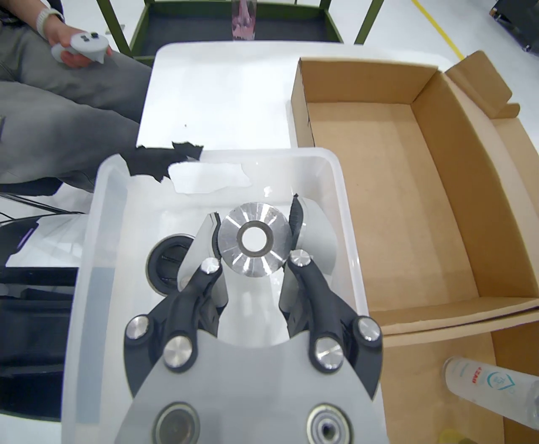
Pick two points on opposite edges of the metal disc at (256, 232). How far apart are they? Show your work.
Actual span ~ 4.2 cm
Edge pixels: (245, 276), (264, 203)
Span in the image = sqrt((264 - 245)**2 + (276 - 203)**2) = 75 px
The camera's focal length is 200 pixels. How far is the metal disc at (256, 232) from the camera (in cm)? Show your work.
Distance = focal length * actual span / span in the image = 200 * 4.2 / 75 = 11.2 cm
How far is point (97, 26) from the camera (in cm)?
132.3
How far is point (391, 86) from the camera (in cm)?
29.2
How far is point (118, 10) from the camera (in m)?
1.405
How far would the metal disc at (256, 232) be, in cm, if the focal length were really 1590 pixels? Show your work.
Distance = focal length * actual span / span in the image = 1590 * 4.2 / 75 = 89.0 cm
